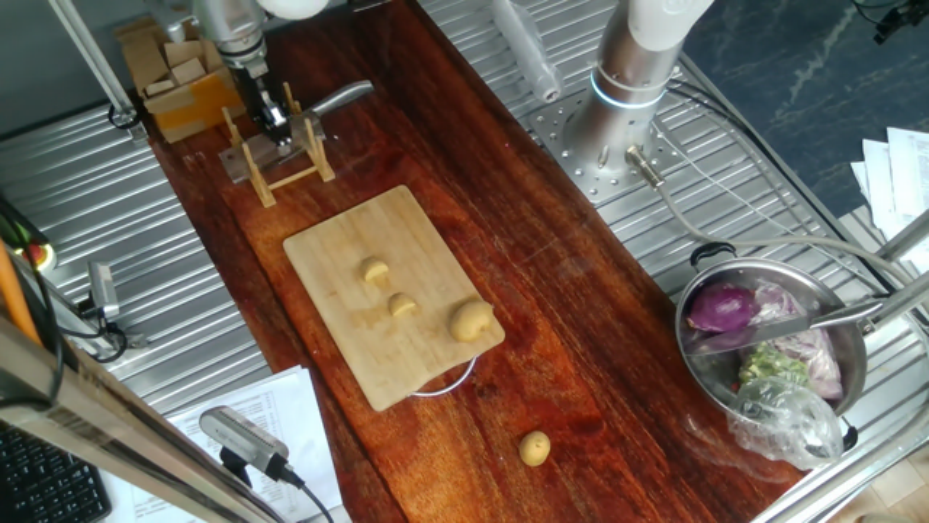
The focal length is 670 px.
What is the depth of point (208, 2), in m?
0.87
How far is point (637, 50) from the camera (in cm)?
97.6
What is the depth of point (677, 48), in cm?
98.6
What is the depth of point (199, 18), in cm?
88.6
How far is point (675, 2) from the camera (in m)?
0.89
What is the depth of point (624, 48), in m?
0.99
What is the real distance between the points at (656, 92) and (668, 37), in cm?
12.7
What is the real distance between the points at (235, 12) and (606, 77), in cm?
55.5
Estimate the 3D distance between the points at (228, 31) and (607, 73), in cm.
56.1
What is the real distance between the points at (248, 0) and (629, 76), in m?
0.56
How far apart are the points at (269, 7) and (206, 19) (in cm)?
16.3
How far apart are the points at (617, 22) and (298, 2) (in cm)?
46.6
